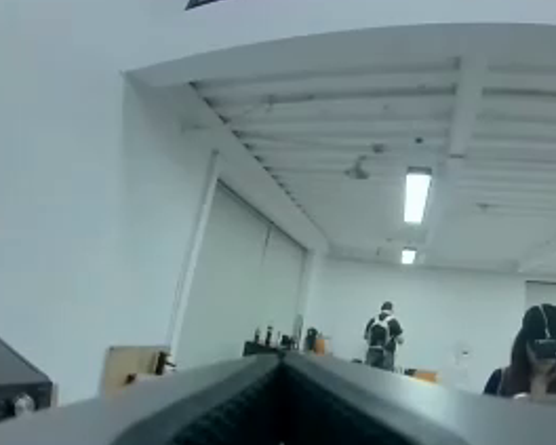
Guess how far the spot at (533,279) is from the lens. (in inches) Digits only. 203.8
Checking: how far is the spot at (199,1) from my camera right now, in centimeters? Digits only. 198.1
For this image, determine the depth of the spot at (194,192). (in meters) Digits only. 2.510
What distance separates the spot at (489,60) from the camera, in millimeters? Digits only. 1218
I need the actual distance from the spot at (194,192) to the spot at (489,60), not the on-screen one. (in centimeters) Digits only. 217.5
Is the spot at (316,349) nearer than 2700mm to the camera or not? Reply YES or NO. NO.
